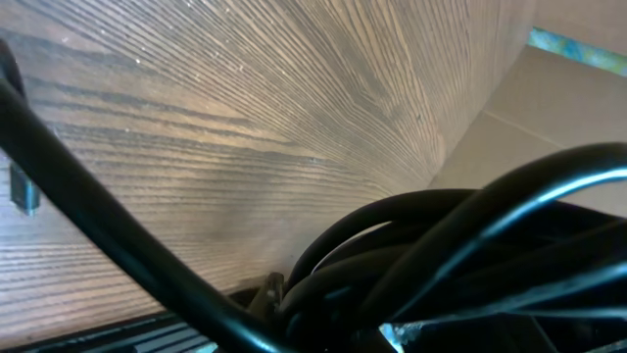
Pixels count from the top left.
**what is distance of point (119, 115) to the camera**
7.0 in

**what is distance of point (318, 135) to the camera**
13.5 in

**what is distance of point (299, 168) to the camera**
13.8 in

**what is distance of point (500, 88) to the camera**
34.5 in

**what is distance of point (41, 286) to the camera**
7.9 in

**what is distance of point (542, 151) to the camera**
32.1 in

